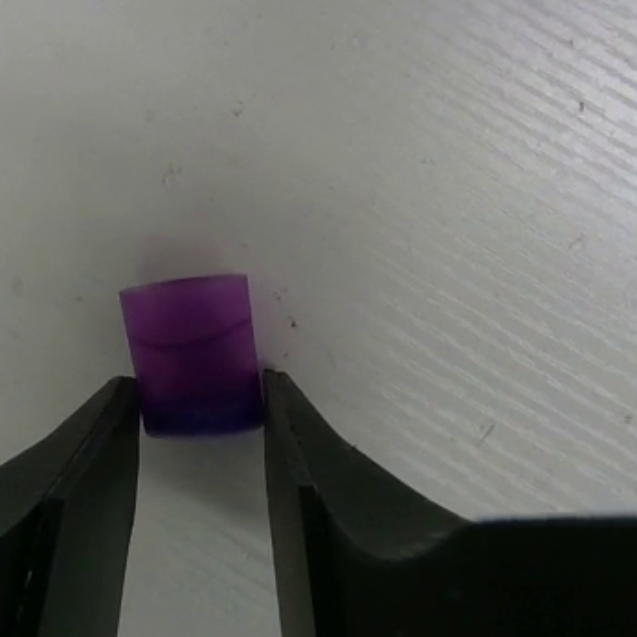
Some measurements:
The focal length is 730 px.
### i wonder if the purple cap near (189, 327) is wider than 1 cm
Yes.

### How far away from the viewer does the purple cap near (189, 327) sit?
13.9 cm.

